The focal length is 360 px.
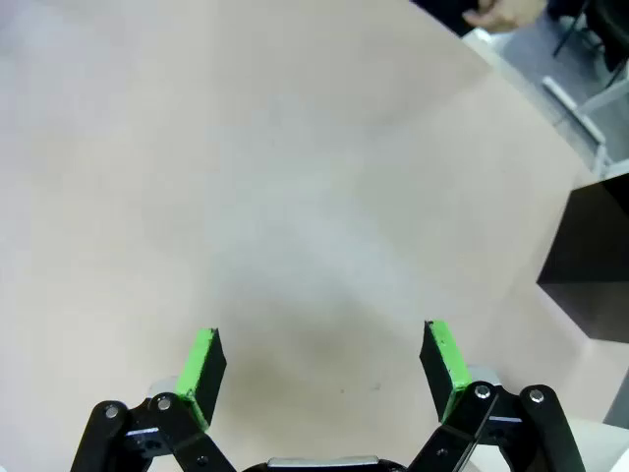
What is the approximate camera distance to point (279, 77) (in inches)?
10.46

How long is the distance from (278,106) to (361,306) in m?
0.164

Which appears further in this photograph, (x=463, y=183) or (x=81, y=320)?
(x=463, y=183)

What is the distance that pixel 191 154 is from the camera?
250mm

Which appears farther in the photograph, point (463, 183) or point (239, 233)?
point (463, 183)

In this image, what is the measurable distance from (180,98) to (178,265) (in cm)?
12.9

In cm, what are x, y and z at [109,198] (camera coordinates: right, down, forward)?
(-15.4, -3.4, 23.8)

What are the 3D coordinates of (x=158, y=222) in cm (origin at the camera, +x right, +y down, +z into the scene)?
(-11.2, -1.5, 24.3)

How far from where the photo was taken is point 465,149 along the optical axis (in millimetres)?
285

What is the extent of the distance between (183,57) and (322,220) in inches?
7.03

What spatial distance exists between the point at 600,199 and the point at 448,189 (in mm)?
149

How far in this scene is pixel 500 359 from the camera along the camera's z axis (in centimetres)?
27.3

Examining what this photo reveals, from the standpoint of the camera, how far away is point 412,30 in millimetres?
290

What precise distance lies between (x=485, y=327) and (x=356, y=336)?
11.4 centimetres

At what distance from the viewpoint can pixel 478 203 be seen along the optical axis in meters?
0.282

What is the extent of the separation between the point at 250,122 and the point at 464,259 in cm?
20.1

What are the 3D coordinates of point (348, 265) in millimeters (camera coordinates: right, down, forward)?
(25, 16, 260)

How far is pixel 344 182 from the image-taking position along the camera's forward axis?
0.265 m

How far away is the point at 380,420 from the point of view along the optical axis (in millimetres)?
253

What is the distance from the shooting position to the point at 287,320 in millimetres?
250
